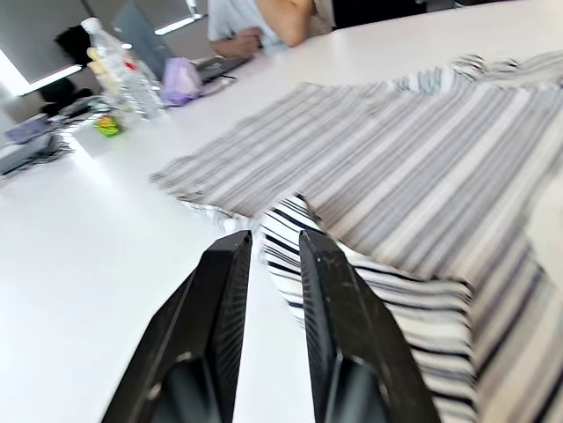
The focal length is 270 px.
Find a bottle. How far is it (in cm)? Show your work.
Location: (139, 88)
Opposite edges: (108, 75), (133, 57)
Size in the image = √((133 − 108)² + (75 − 57)²) = 31 px
Physical size ≈ 7.5 cm
Distance = focal length × physical size / size in the image = 270 × 7.5 / 31 = 65.3 cm
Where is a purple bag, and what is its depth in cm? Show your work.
Location: (182, 87)
Opposite edges: (163, 81), (201, 81)
Size in the image = 201 − 163 = 38 px
Physical size ≈ 10.4 cm
Distance = focal length × physical size / size in the image = 270 × 10.4 / 38 = 73.9 cm
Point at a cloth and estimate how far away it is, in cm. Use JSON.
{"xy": [420, 169], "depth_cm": 22.2}
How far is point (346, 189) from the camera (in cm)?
23.1
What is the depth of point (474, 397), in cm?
10.5
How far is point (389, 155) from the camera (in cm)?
25.0
